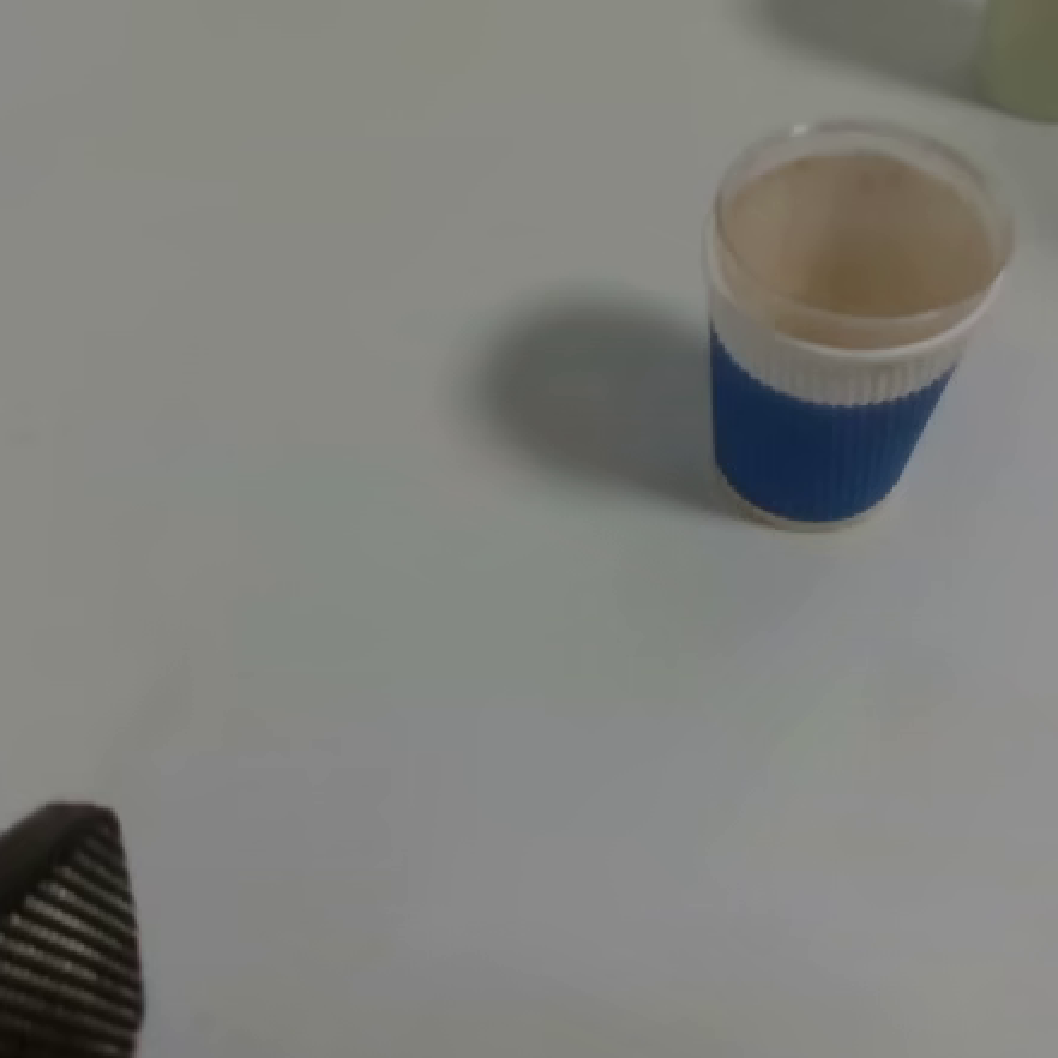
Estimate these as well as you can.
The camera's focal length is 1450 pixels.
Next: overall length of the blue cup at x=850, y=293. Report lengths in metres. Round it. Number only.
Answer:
0.07
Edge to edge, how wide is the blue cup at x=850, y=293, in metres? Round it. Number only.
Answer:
0.04
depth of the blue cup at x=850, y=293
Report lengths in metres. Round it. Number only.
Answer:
0.23
